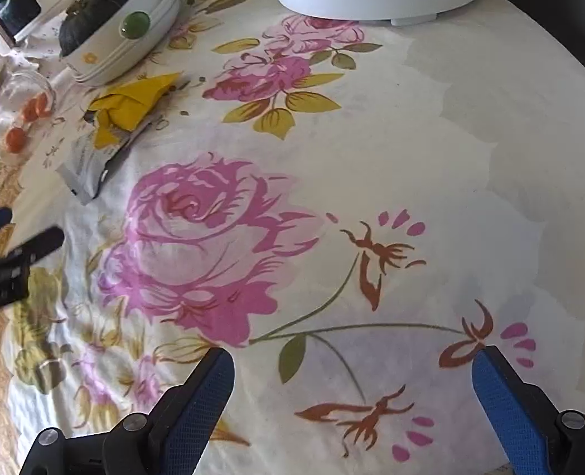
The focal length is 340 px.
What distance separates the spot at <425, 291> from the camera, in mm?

Estimated at 160mm.

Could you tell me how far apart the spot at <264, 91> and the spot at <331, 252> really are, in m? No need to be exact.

Around 0.15m.

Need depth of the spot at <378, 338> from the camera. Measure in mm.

About 159mm from the camera.

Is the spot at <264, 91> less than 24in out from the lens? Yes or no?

Yes

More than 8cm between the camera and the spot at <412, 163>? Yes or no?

Yes

